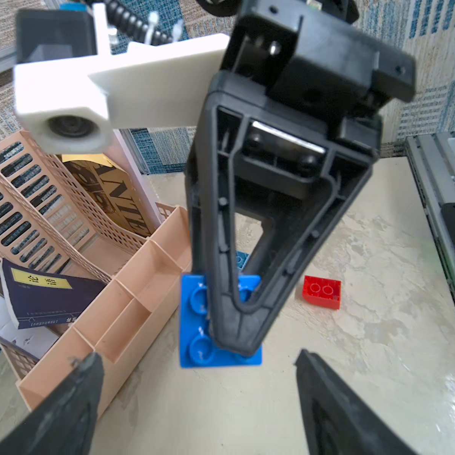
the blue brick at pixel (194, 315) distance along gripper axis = 1 cm.
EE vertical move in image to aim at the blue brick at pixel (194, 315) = Up.
